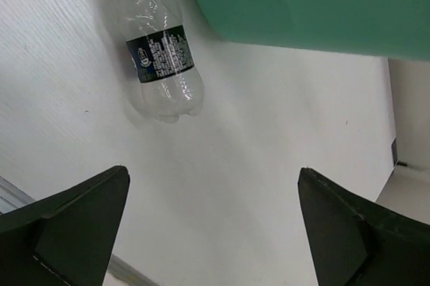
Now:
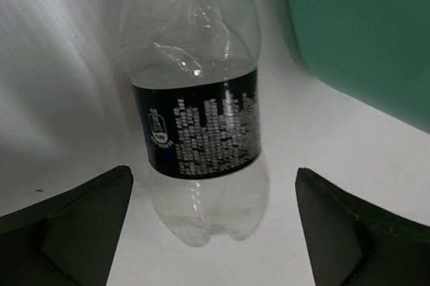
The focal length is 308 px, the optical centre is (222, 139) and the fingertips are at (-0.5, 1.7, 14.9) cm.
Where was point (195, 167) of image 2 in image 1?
[163, 71]
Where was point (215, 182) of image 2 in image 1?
[174, 79]
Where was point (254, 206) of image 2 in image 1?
[198, 95]
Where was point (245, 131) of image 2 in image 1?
[182, 52]
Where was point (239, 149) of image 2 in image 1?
[182, 60]
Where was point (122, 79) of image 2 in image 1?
[119, 46]
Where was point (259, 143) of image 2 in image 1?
[192, 60]
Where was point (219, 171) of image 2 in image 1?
[175, 71]
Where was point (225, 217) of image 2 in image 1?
[184, 102]
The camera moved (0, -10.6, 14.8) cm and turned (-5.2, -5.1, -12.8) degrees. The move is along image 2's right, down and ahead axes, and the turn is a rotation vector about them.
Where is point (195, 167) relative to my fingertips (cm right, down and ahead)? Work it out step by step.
Same point in image 1: (163, 71)
Lens distortion: small
With the camera's turn undone = (163, 71) rotated by (5.2, 5.1, 12.8) degrees = (209, 33)
Parallax in y = 33 - 167 = -134 px
Pixels from centre = 33 - 139 = -106 px
Depth = (focal length * move down - pixels from centre * move ahead) / parallax = (308 * (-10.6) - (-106) * 14.8) / (-134) = (-3264.8 - (-1568.8)) / (-134) = -1696 / (-134) = 12.7 cm
Right of the camera = (x - centre x) * depth / focal length = (195 - 222) * 12.7 / 308 = -1.1 cm
Down from the camera = (y - centre y) * depth / focal length = (167 - 139) * 12.7 / 308 = 1.2 cm
From the fingertips = (right, down, depth) - fingertips = (-1.1, 1.2, 12.7) - (-0.5, 1.7, 14.9) = (-0.6, -0.5, -2.2) cm
Between the fingers? no
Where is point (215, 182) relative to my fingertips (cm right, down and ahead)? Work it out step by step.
Same point in image 1: (174, 79)
Lens distortion: small
With the camera's turn undone = (174, 79) rotated by (5.2, 5.1, 12.8) degrees = (219, 44)
Parallax in y = 44 - 182 = -138 px
Pixels from centre = 44 - 139 = -95 px
Depth = (focal length * move down - pixels from centre * move ahead) / parallax = (308 * (-10.6) - (-95) * 14.8) / (-138) = (-3264.8 - (-1406)) / (-138) = -1858.8 / (-138) = 13.5 cm
Right of the camera = (x - centre x) * depth / focal length = (215 - 222) * 13.5 / 308 = -0.3 cm
Down from the camera = (y - centre y) * depth / focal length = (182 - 139) * 13.5 / 308 = 1.9 cm
From the fingertips = (right, down, depth) - fingertips = (-0.3, 1.9, 13.5) - (-0.5, 1.7, 14.9) = (0.2, 0.2, -1.4) cm
Between the fingers? maybe
